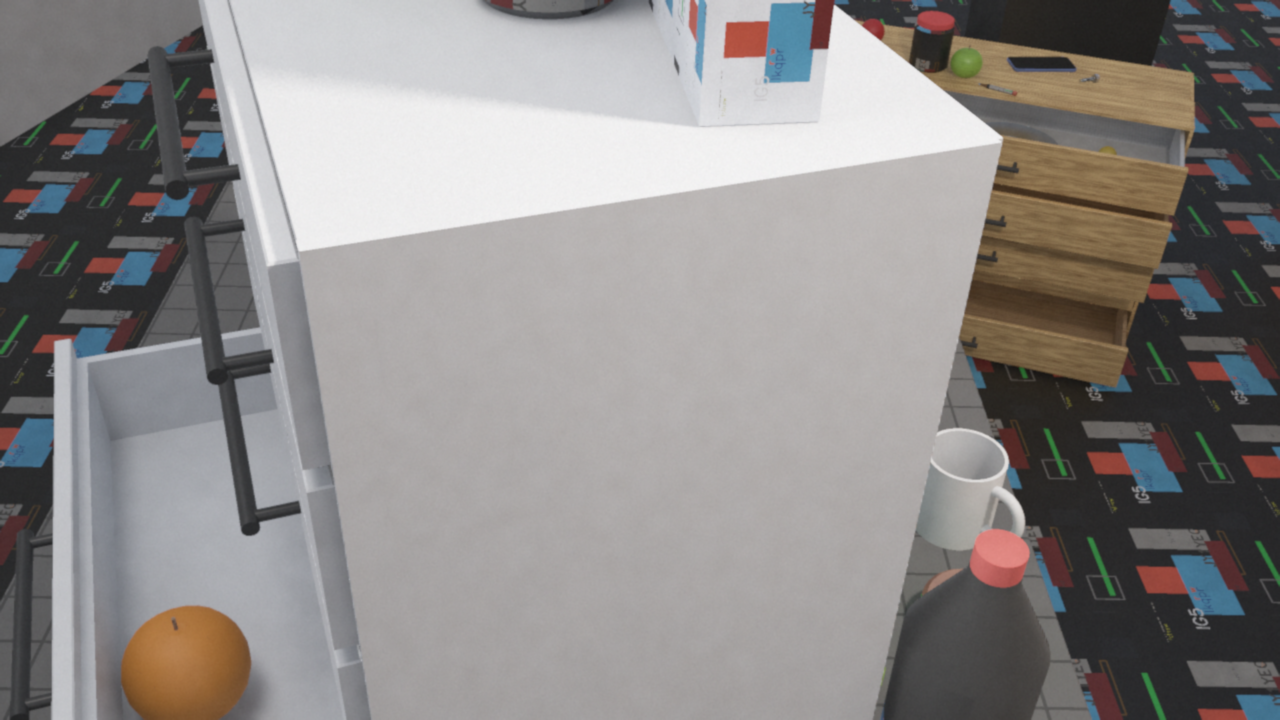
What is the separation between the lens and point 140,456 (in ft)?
3.37

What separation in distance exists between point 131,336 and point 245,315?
1633mm

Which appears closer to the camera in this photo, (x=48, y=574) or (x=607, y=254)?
(x=607, y=254)

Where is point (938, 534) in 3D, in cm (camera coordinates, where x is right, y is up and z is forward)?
(27.1, -15.8, 113.9)

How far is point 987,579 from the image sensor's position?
2.321 feet

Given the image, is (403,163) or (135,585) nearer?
(403,163)

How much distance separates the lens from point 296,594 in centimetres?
91.4

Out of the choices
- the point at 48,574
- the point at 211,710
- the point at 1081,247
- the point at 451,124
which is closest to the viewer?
the point at 451,124

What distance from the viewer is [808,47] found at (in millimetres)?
523

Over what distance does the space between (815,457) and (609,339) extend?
0.469 ft

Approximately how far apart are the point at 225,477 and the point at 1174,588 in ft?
6.25

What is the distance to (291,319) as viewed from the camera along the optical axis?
1.569 feet

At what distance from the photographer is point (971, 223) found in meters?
0.56

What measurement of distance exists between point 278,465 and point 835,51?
0.62m

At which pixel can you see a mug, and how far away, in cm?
(961, 499), 110.7 cm

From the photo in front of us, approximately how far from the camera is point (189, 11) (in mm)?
4233

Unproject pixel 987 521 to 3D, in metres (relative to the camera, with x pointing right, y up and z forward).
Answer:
(0.313, -0.146, 1.133)

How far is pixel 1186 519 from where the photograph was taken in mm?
2489
